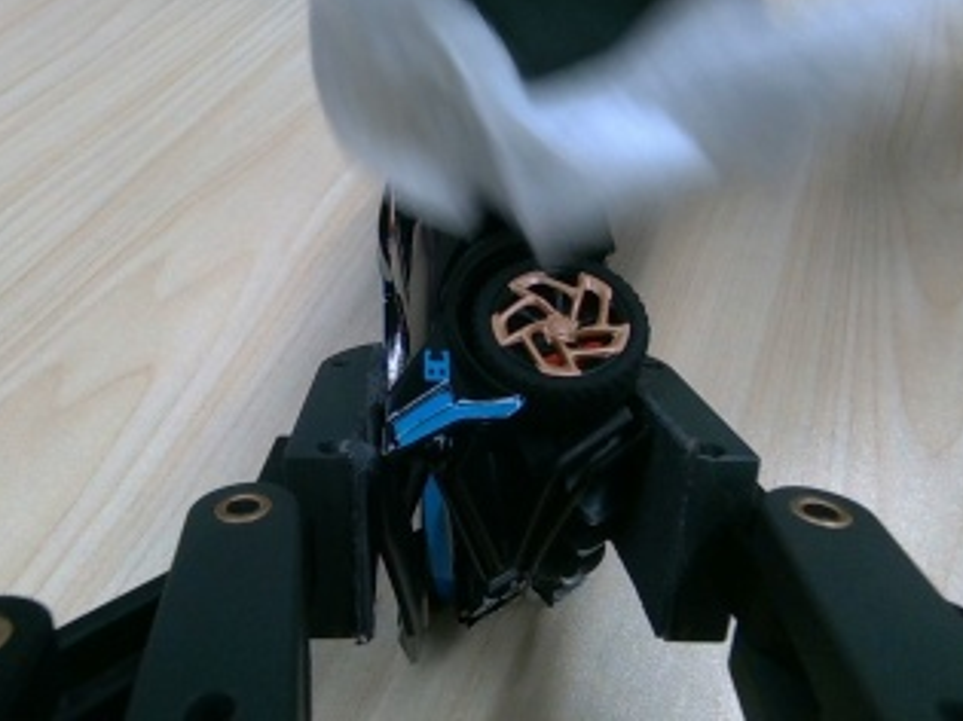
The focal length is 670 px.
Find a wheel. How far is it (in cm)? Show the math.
Position in the image: (557, 331)
Edges: (559, 270), (559, 417)
Span in pixels = 417 − 270 = 147 px
True span ≈ 1.9 cm
Depth = focal length × true span ÷ span in pixels = 670 × 1.9 ÷ 147 = 8.7 cm
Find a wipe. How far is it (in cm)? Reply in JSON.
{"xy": [582, 160], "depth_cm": 7.1}
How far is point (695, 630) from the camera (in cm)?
7.5
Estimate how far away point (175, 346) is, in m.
0.165
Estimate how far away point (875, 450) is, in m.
0.139
